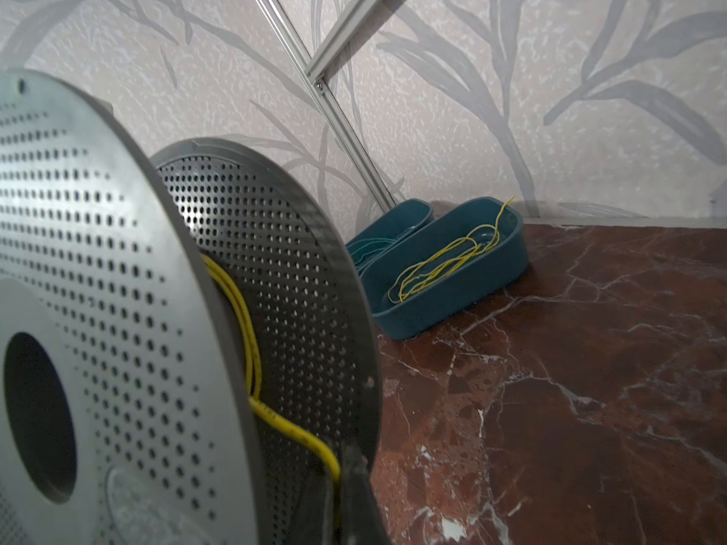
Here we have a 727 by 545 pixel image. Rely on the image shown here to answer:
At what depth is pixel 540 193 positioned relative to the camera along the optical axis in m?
0.510

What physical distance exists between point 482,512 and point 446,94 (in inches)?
20.45

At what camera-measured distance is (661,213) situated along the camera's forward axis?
0.406 meters

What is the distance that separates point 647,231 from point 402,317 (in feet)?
0.941

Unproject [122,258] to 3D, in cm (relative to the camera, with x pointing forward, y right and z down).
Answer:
(6.1, -5.2, -0.3)

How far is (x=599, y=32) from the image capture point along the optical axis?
1.113 feet

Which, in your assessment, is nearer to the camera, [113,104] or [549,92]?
[549,92]

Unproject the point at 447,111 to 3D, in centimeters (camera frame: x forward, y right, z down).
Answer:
(53.6, 13.8, -25.3)

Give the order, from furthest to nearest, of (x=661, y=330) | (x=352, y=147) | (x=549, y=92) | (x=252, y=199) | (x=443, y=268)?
(x=352, y=147) → (x=443, y=268) → (x=549, y=92) → (x=661, y=330) → (x=252, y=199)

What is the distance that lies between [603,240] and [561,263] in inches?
2.00

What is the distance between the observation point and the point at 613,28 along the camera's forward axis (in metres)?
0.330

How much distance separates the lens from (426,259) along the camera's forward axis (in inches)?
21.83

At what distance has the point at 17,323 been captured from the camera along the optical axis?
86 millimetres

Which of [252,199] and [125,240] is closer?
[125,240]

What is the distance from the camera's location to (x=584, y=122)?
0.402 m

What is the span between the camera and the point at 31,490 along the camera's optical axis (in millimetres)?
97

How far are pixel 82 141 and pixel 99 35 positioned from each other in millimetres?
769

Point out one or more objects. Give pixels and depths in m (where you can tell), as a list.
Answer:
- cables [285, 423]
- teal bin [450, 307]: 0.433 m
